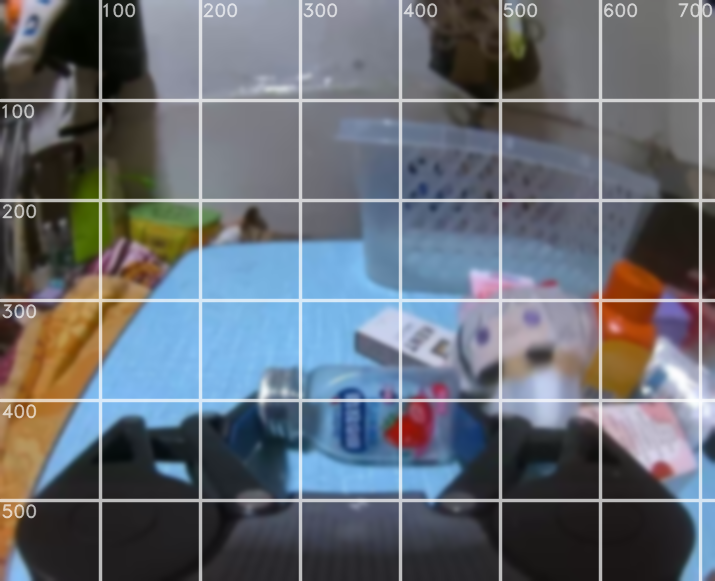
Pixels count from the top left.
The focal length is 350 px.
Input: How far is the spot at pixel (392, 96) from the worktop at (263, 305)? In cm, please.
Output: about 83.5 cm
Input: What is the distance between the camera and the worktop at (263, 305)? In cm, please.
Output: about 24.8 cm
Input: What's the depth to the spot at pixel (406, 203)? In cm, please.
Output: about 23.3 cm
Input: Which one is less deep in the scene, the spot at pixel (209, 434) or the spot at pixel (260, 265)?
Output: the spot at pixel (209, 434)
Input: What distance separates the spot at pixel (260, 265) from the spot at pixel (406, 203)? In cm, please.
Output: about 14.9 cm
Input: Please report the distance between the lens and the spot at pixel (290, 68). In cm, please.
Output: about 80.4 cm
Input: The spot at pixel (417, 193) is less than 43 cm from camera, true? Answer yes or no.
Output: yes
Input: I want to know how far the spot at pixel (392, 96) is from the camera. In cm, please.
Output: about 85.1 cm
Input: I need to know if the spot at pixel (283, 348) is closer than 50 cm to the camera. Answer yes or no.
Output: yes
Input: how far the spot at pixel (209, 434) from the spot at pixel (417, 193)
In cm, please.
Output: about 19.6 cm
